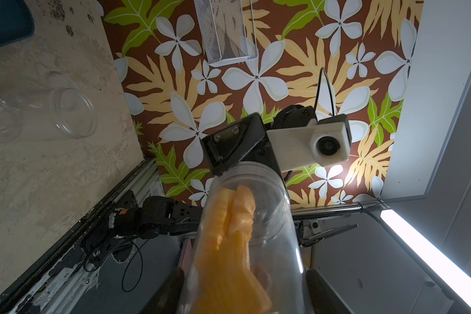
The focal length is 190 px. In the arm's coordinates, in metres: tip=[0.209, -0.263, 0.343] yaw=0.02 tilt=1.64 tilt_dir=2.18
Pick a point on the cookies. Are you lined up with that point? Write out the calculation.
Cookies: at (226, 254)
Spot straight below the gripper: left of the picture
Offset right in the picture ≈ -0.016 m (measured in the arm's xy plane; from this camera angle, the point appears right of the landing spot)
Offset up in the picture ≈ -0.018 m
Picture right, in the arm's axes = (cos(yaw), sin(yaw)) = (cos(0.02), sin(0.02)) = (1.000, 0.020)
Picture up, in the arm's axes = (-sin(yaw), cos(yaw)) = (-0.020, 1.000)
Move = offset right × picture right + offset up × picture up = -0.016 × (1.000, 0.020) + (-0.018) × (-0.020, 1.000) = (-0.016, -0.018) m
Target = tip + move = (0.209, -0.263) + (-0.016, -0.018) = (0.193, -0.281) m
Distance to move = √((-0.016)² + (-0.018)²) = 0.024 m
Lined up (within 0.02 m)? 0.024 ≥ 0.02, so no
